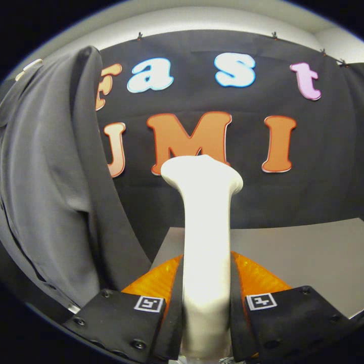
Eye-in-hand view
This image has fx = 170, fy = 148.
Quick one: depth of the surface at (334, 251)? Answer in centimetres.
20.8 cm
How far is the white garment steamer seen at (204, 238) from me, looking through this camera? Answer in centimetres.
11.7 cm
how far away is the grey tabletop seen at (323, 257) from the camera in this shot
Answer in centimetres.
20.5 cm
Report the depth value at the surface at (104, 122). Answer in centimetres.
79.2 cm
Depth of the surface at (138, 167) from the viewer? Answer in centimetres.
86.5 cm
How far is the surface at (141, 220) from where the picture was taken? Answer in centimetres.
99.0 cm
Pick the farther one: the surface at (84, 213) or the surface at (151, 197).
The surface at (151, 197)
